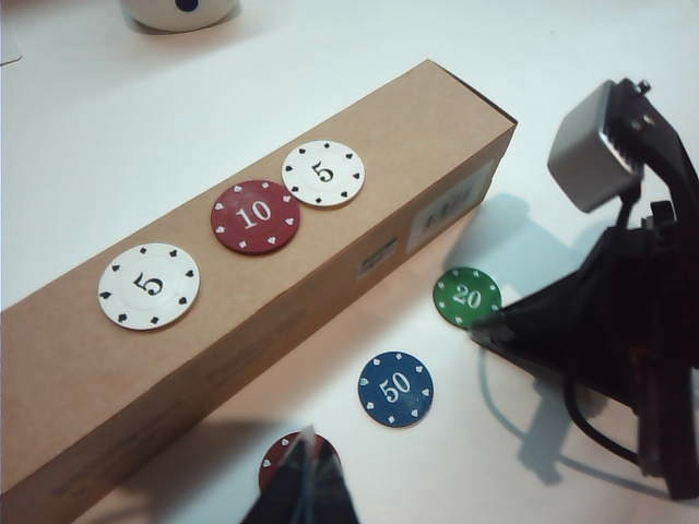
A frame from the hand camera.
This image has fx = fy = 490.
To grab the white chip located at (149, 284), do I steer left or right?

Looks like left.

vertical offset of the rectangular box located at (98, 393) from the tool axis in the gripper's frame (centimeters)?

Move 4.8 centimeters down.

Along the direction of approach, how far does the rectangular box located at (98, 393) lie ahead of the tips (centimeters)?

That'd be 6.8 centimeters.

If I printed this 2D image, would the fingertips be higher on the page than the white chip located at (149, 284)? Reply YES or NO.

NO.

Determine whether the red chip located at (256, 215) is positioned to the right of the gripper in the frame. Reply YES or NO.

NO

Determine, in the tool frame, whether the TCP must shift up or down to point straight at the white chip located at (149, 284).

Go down.

